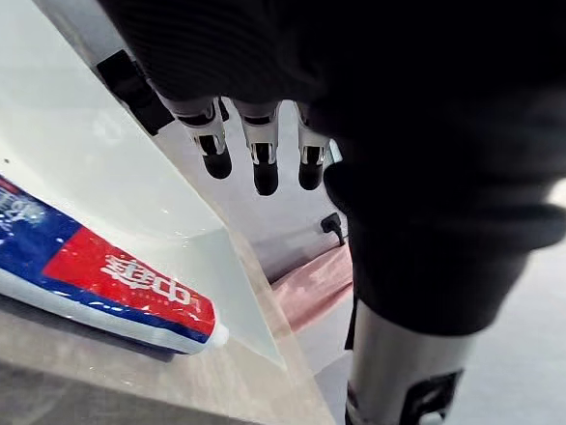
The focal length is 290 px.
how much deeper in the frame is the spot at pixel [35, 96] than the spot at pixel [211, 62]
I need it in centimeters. 23.5 centimetres
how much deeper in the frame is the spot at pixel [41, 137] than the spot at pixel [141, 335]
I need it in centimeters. 19.1 centimetres
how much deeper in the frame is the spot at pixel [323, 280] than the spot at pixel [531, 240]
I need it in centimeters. 84.5 centimetres
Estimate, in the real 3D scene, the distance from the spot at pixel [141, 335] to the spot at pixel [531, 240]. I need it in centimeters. 14.4 centimetres
